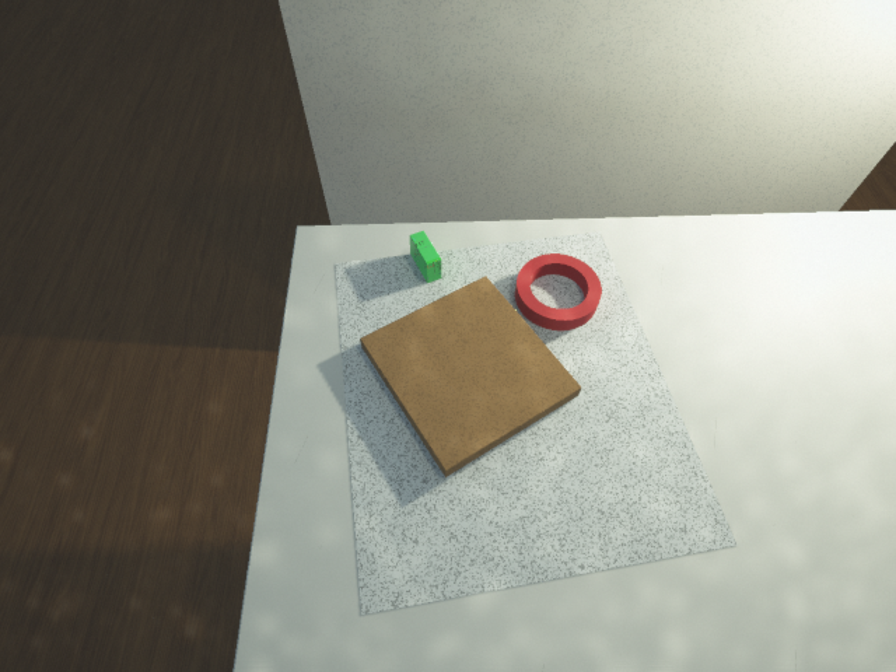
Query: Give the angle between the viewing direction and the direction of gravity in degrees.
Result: 33
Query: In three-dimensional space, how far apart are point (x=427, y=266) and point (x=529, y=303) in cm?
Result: 14.0
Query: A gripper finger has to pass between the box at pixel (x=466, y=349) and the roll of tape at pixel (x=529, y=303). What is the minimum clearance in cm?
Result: 1.5
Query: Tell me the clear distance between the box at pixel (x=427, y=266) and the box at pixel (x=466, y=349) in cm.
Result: 4.1
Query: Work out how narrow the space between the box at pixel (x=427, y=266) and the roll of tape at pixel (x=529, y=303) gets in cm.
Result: 10.1
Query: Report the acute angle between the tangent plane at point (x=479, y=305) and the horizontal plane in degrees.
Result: 0
